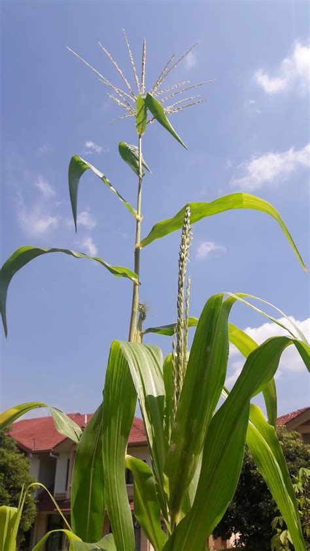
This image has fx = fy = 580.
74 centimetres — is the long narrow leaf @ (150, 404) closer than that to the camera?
no
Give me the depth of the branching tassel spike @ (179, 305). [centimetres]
115.8 centimetres
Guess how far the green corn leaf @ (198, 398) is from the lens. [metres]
1.113 metres
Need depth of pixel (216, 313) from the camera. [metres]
1.196 metres
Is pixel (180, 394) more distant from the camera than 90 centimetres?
yes
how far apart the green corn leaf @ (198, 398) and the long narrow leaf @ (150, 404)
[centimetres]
12.6 centimetres
